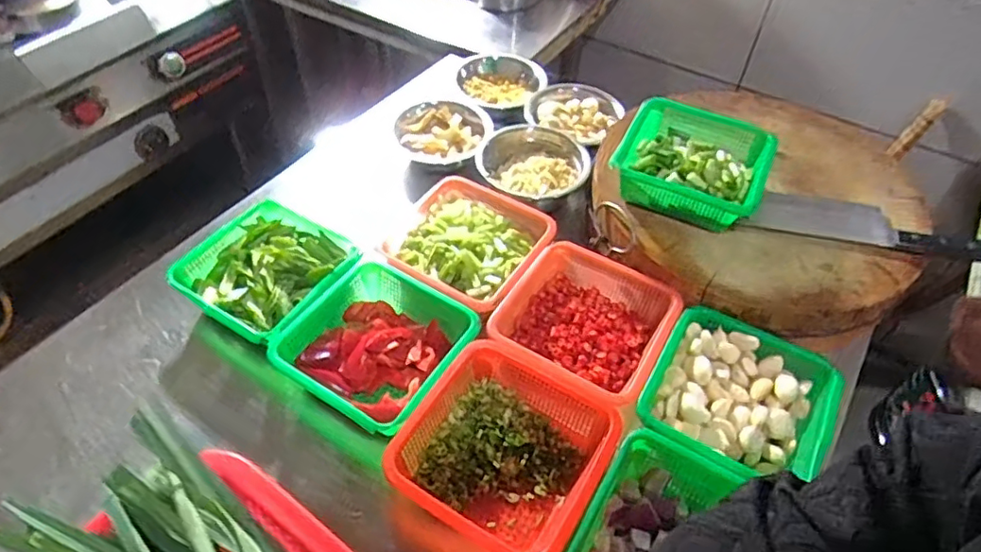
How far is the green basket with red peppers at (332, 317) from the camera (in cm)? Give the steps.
Edge pixels: (418, 280), (319, 399)
Actual size: about 17.1 cm
Size in the image = sqrt((418 - 319)^2 + (399 - 280)^2) = 155 px
Focal length: about 590 px
Distance from the camera = focal length * actual size / size in the image = 590 * 17.1 / 155 = 65.1 cm
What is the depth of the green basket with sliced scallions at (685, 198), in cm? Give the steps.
Edge pixels: (620, 142), (765, 191)
Actual size: about 19.2 cm
Size in the image = sqrt((765 - 620)^2 + (191 - 142)^2) = 153 px
Distance from the camera = focal length * actual size / size in the image = 590 * 19.2 / 153 = 74.0 cm
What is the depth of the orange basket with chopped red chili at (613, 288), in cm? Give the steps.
Edge pixels: (516, 282), (658, 356)
Actual size: about 18.4 cm
Size in the image = sqrt((658 - 516)^2 + (356 - 282)^2) = 160 px
Distance from the camera = focal length * actual size / size in the image = 590 * 18.4 / 160 = 67.8 cm
